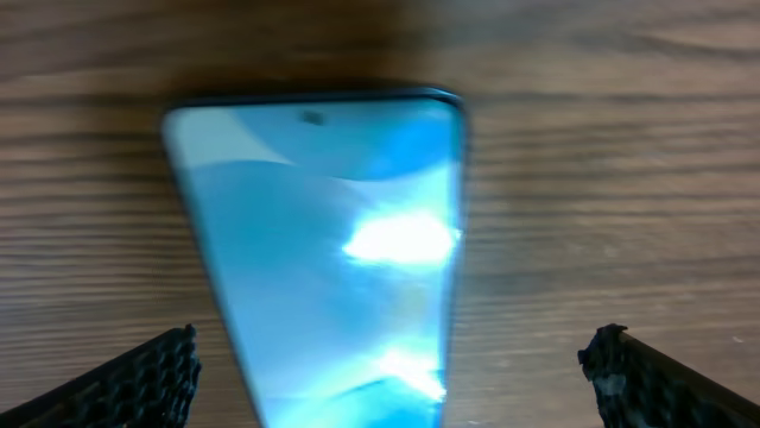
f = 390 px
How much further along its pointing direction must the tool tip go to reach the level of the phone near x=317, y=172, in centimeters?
2.4 cm
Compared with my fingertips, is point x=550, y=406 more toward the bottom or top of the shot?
bottom
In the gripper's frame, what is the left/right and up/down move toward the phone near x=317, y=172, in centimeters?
left 1.6 cm, then up 3.8 cm
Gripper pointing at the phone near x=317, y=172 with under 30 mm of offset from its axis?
no
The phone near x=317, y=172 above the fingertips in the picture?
yes
